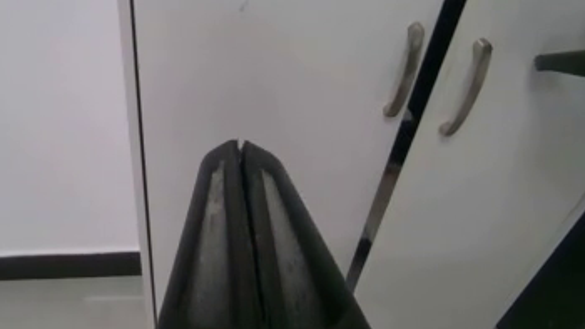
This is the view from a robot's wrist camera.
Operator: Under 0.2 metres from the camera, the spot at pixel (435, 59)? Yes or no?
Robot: No.
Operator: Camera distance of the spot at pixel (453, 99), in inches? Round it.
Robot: Somewhere near 20 inches.
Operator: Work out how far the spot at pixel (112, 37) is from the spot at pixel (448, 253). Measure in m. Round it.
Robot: Looks like 0.49 metres.
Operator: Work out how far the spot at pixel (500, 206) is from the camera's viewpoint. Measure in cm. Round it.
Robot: Its depth is about 64 centimetres.
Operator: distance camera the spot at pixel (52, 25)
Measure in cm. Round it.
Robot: Around 66 centimetres.
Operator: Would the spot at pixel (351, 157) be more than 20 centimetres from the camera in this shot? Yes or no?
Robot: Yes.
